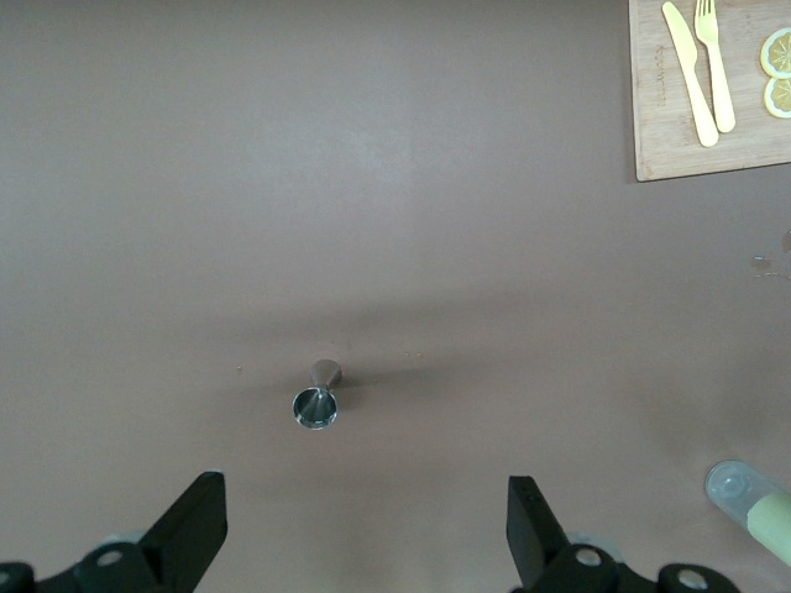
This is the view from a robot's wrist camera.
The Euclidean distance from the gripper fingertips to the small metal jigger at x=318, y=400 is 37.8 cm.
